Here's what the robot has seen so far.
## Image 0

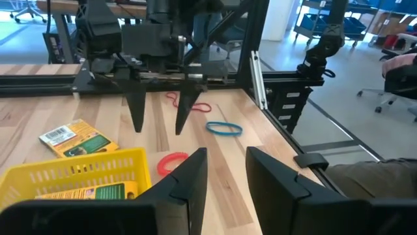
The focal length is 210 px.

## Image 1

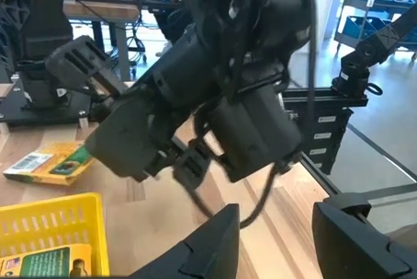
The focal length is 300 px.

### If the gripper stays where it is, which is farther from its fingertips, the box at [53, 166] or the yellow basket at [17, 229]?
the box

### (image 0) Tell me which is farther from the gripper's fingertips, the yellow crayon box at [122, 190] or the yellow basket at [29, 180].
the yellow basket

